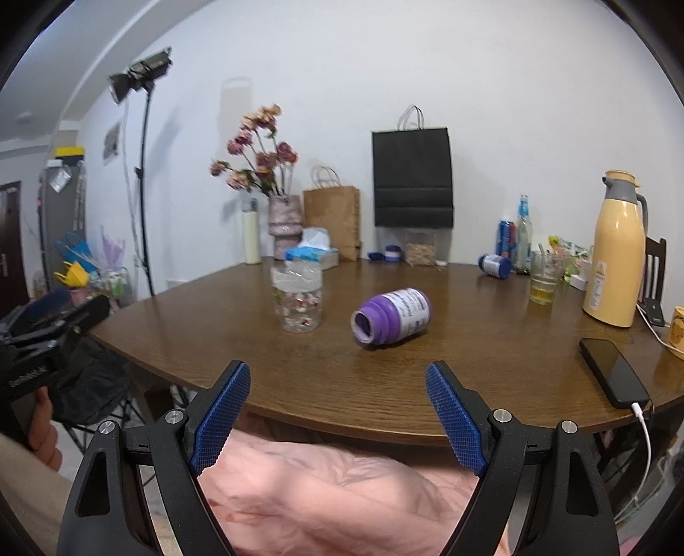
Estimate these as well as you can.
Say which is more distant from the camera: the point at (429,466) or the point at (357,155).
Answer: the point at (357,155)
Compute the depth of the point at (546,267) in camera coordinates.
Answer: 0.419 m
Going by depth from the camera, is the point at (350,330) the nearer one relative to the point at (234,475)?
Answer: no
